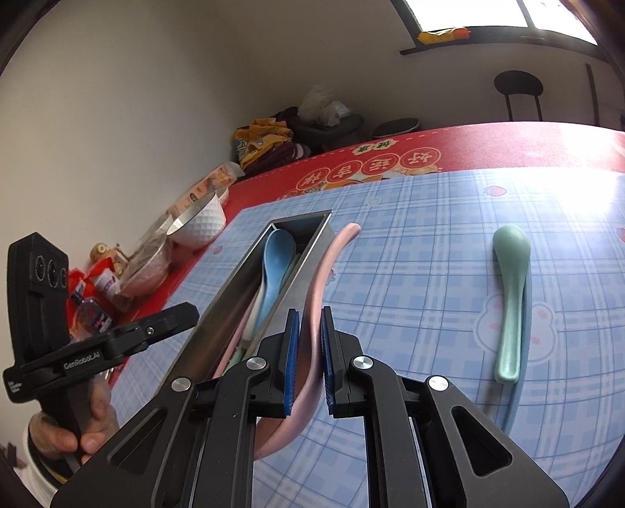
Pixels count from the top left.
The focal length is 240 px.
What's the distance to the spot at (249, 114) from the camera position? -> 102.8 cm
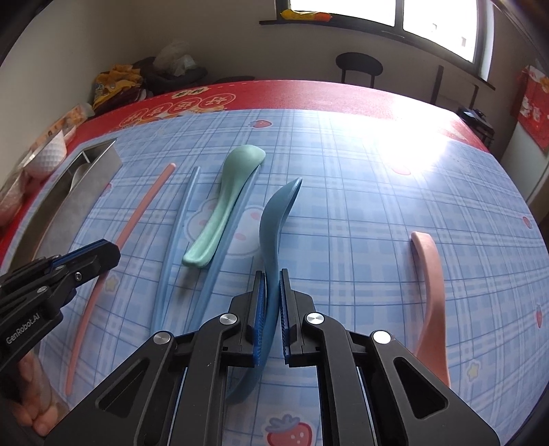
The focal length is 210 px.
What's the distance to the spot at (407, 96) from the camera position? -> 86.6 cm
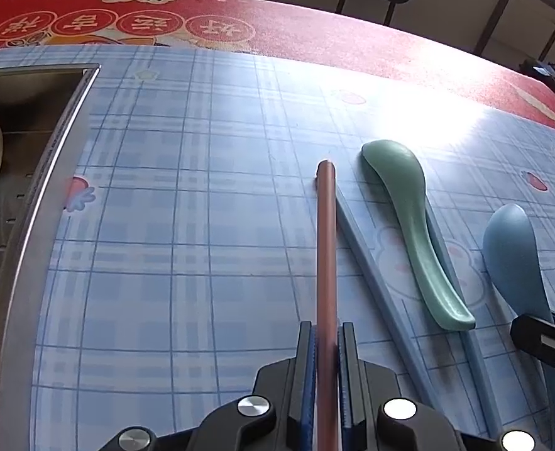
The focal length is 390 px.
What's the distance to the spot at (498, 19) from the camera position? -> 113.8 cm
